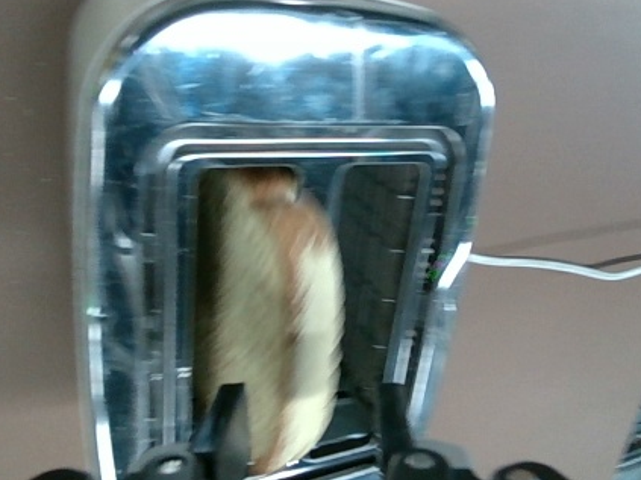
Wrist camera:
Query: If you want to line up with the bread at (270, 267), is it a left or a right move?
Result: left
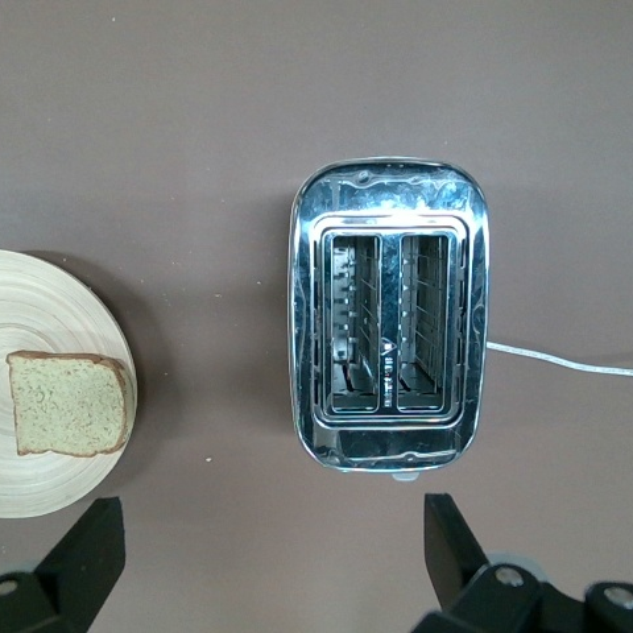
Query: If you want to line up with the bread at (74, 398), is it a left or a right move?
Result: left
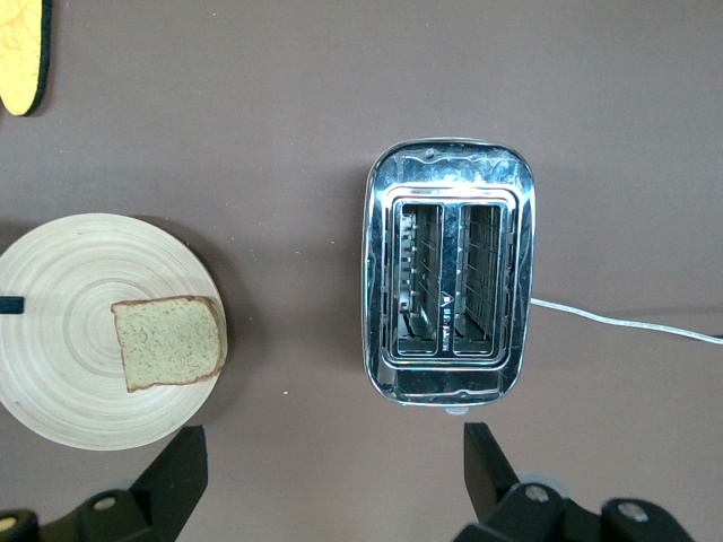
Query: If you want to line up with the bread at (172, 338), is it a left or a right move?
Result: left
